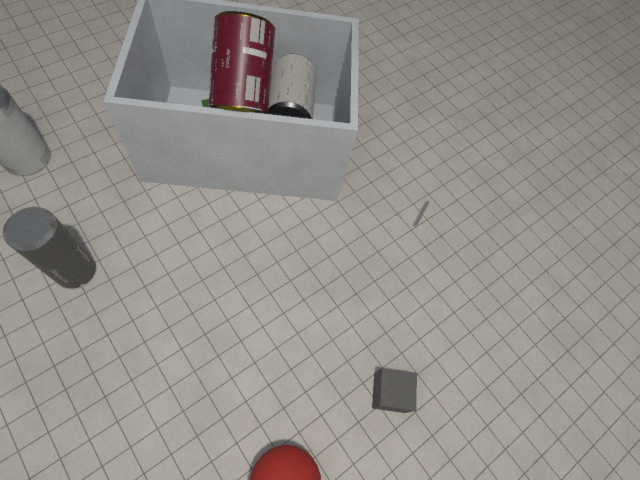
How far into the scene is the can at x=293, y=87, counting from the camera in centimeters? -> 58.1
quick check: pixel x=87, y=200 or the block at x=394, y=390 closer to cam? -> block at x=394, y=390
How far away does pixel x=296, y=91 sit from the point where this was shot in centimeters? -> 57.8
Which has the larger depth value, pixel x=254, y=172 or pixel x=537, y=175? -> pixel x=537, y=175
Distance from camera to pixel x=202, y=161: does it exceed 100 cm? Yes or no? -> No
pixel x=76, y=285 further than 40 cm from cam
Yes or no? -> Yes
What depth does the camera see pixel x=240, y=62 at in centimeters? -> 50.5
